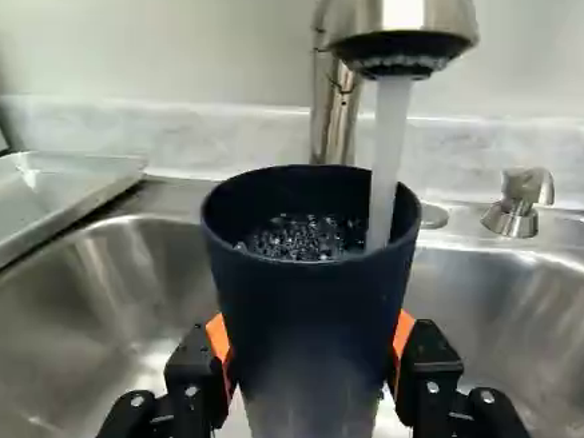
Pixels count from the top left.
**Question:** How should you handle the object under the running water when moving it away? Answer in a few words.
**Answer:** Keep it upright, move slowly

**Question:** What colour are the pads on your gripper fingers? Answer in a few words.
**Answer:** Bright orange

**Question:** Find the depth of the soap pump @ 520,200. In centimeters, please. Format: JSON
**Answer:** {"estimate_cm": 30.3}

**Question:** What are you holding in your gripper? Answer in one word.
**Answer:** Cup

